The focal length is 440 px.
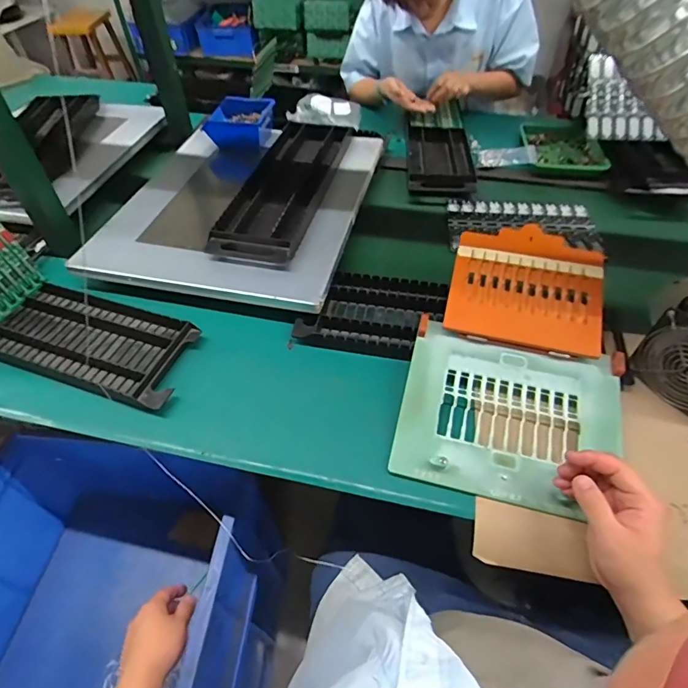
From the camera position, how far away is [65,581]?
806 millimetres

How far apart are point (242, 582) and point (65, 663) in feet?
0.972

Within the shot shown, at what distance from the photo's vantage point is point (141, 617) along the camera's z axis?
1.865ft

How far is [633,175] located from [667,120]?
0.566 metres

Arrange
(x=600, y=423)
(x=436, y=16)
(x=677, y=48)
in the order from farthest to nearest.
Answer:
(x=436, y=16) → (x=600, y=423) → (x=677, y=48)

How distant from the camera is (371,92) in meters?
1.174

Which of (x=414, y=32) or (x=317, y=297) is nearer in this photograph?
(x=317, y=297)

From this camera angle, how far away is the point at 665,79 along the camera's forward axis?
0.355 meters

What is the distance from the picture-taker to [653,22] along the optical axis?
330 mm

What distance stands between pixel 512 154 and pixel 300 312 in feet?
2.163

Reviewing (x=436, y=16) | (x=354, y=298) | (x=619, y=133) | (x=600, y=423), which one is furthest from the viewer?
(x=436, y=16)

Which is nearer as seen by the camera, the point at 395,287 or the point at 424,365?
the point at 424,365

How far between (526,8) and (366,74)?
407 mm

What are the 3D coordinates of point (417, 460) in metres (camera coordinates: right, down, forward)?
(0.086, 0.137, 0.523)

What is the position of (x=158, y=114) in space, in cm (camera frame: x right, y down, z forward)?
(-43.6, -53.9, 104.5)

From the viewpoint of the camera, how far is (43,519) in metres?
0.813

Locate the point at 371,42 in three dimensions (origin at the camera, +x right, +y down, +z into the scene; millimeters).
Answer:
(73, -791, 1167)

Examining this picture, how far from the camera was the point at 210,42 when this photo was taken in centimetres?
238.6

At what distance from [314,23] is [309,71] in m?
0.223

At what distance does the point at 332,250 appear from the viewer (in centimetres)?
72.0

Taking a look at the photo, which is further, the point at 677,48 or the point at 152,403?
the point at 152,403

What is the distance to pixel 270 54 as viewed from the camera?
3.507 feet

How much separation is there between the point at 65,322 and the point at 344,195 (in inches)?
20.39
